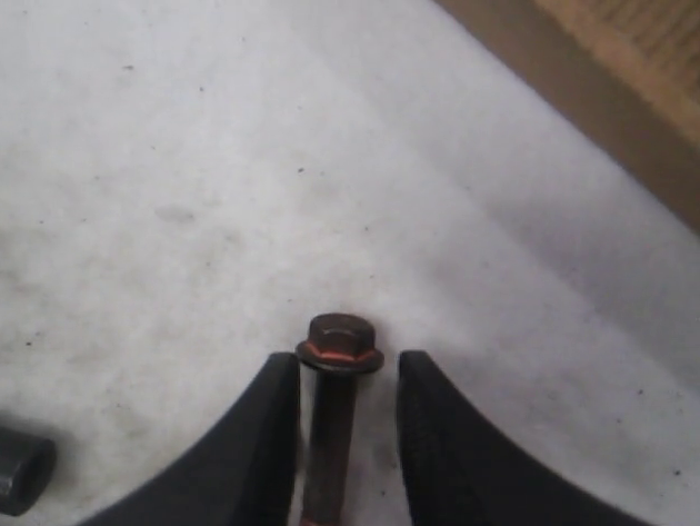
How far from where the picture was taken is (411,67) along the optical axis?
0.131m

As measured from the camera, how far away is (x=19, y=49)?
135mm

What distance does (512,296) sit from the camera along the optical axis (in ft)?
0.440

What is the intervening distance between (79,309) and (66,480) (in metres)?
0.044

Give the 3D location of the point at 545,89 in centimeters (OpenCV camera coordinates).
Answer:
(4.5, -4.0, 12.5)

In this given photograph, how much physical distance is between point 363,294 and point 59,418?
8.3 cm

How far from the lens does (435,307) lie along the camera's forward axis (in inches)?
5.32

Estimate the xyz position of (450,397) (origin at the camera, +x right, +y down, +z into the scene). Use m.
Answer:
(0.017, 0.023, 0.095)

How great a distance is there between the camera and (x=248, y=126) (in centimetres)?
13.4

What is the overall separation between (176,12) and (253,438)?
10.5 cm

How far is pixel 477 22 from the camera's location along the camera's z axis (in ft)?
0.407

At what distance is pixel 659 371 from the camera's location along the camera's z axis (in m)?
0.134

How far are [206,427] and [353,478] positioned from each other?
1.54 inches

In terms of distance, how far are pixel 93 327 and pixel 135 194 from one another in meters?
0.035

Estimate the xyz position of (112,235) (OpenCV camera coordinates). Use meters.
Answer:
(-0.059, -0.007, 0.137)

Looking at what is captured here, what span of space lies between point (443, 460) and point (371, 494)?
6.7 centimetres

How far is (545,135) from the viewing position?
0.428ft

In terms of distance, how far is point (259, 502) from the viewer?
7.2 centimetres
